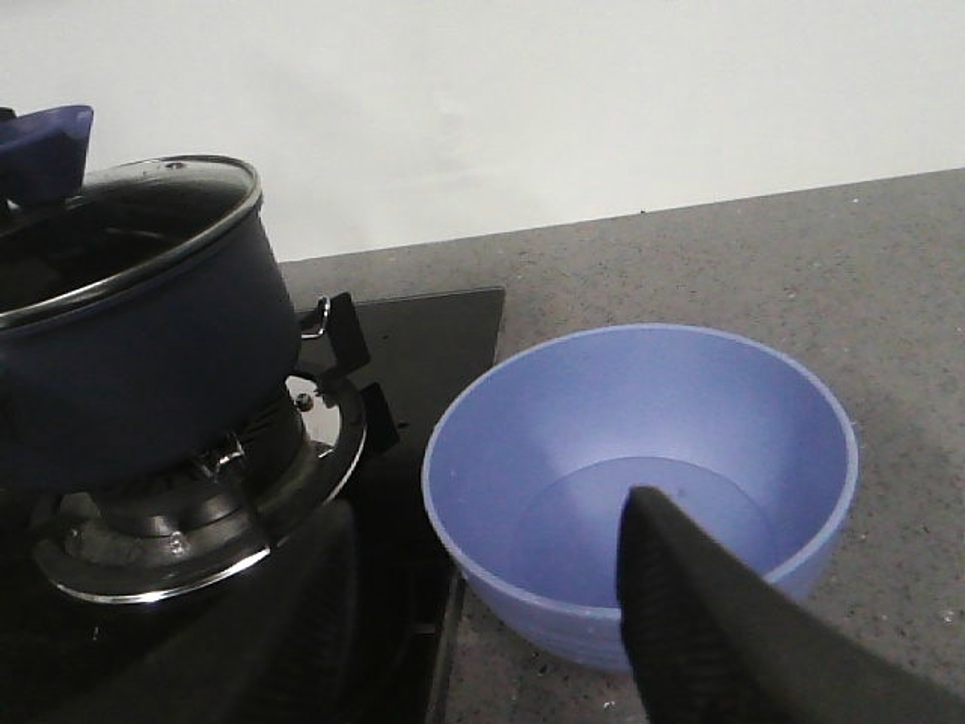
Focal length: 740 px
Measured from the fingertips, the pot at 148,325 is two hundred five millimetres away.
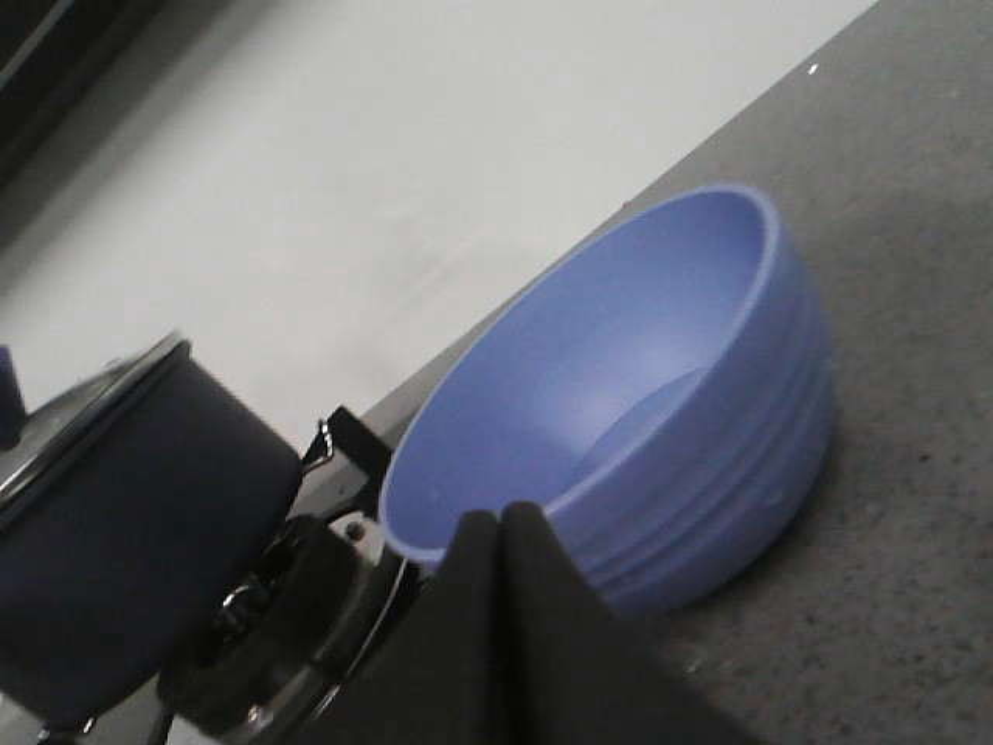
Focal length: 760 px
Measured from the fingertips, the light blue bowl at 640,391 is one hundred eighty-seven millimetres away.
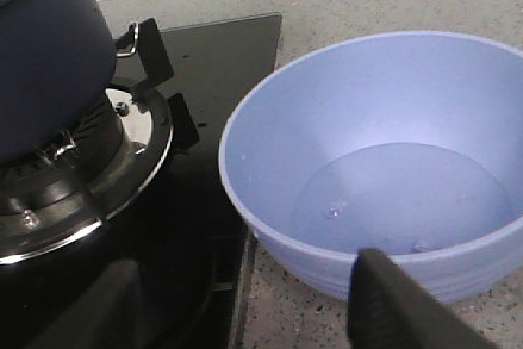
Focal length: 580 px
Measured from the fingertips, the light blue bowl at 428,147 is two hundred twenty-eight millimetres away.
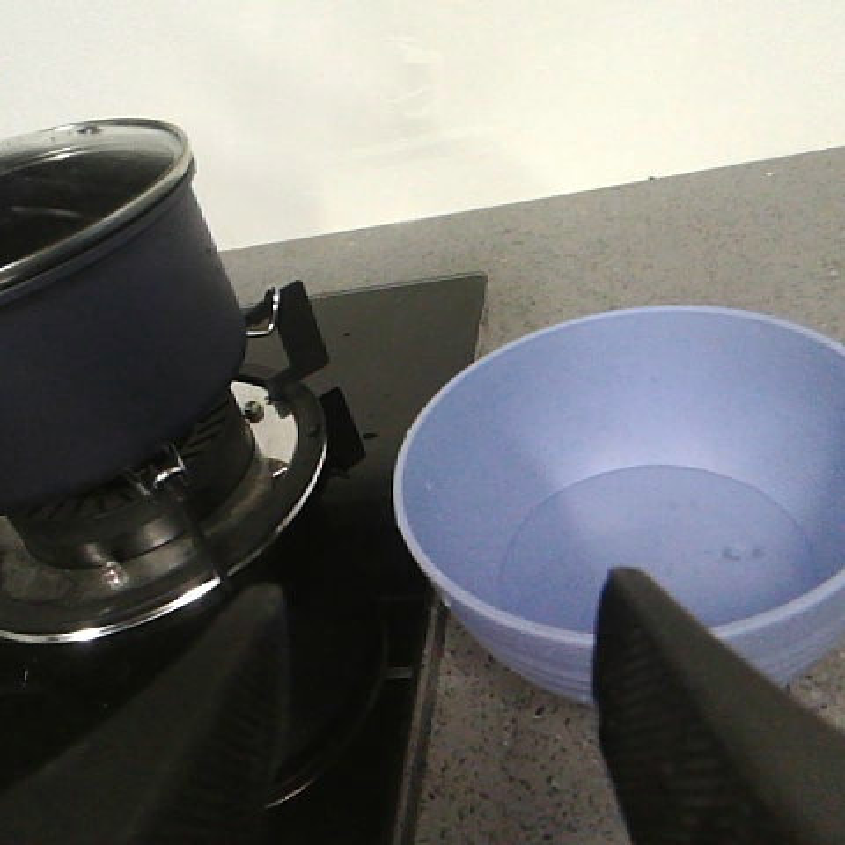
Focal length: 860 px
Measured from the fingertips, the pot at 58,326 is two hundred four millimetres away.
